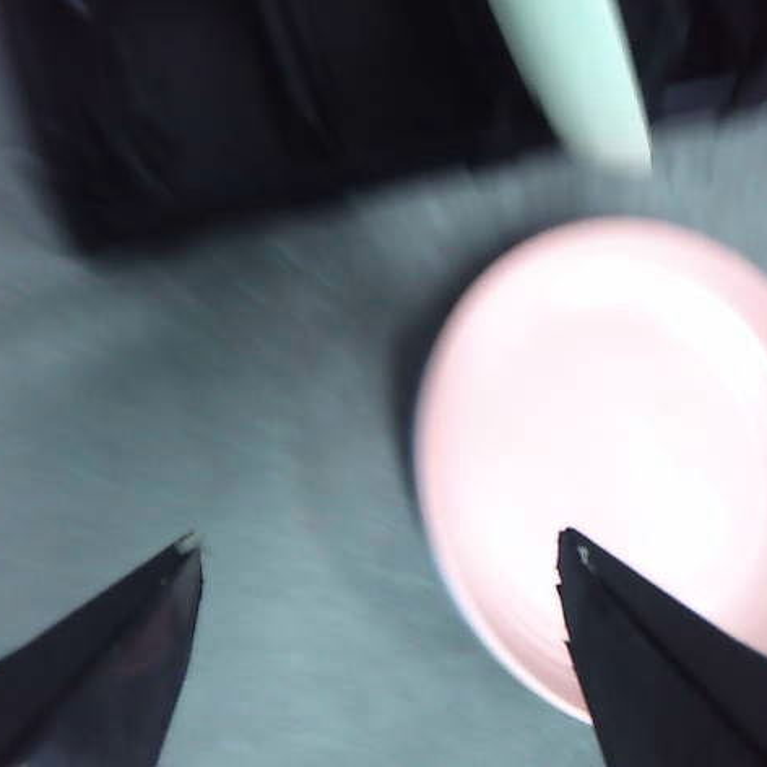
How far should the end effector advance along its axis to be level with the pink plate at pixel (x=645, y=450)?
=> 189 mm.
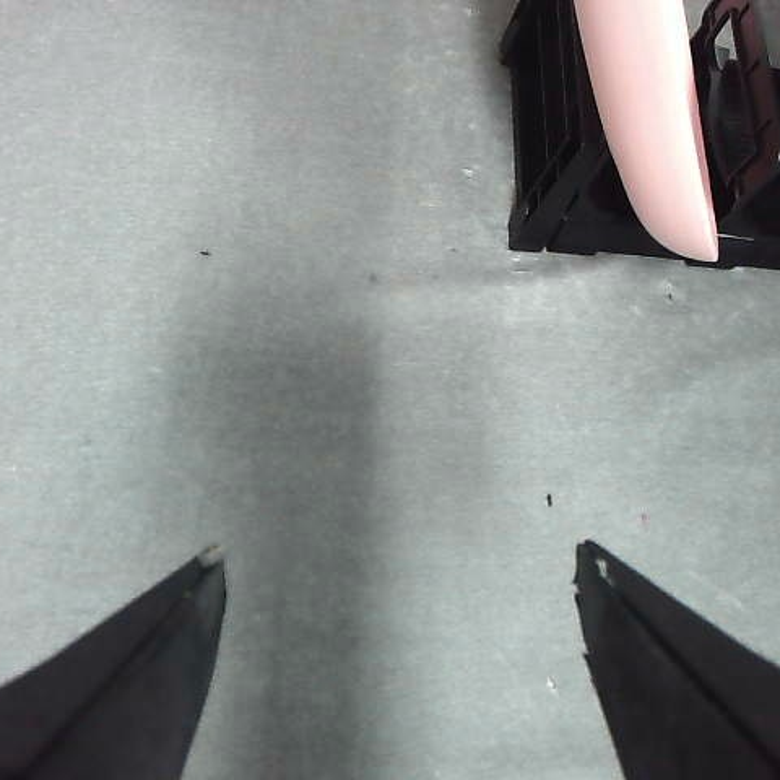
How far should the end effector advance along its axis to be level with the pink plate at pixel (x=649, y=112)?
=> 130 mm.
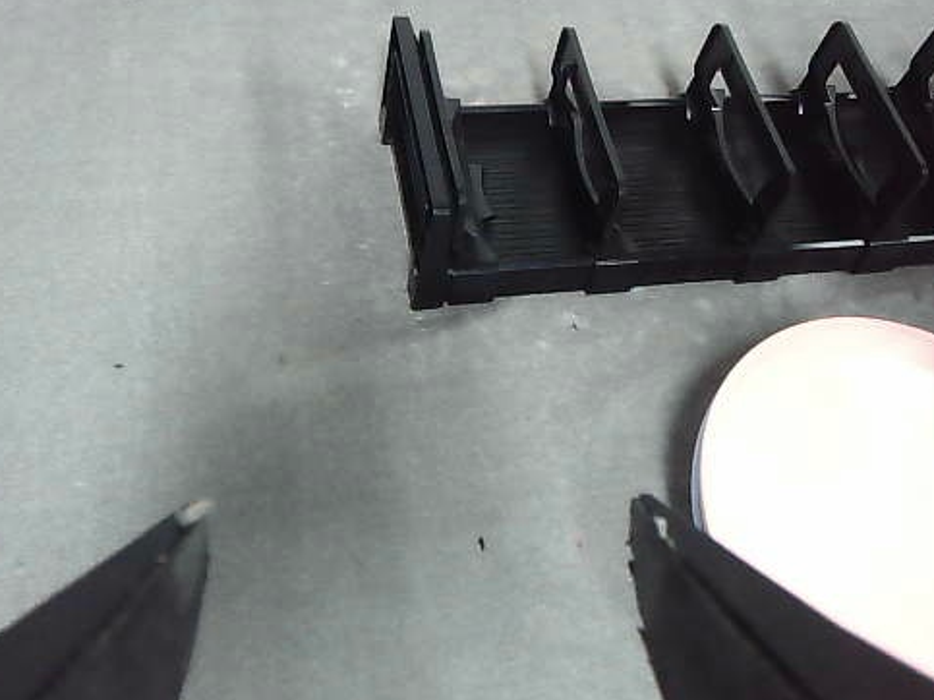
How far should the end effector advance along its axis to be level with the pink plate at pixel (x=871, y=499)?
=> 242 mm.
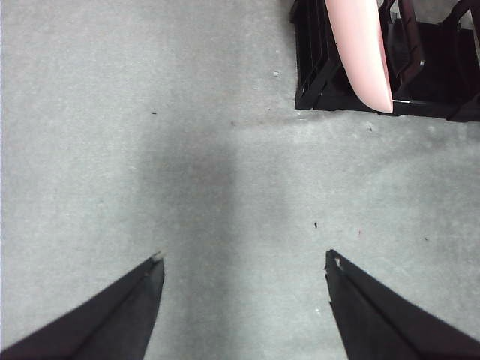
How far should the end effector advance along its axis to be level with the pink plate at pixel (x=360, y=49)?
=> 130 mm.
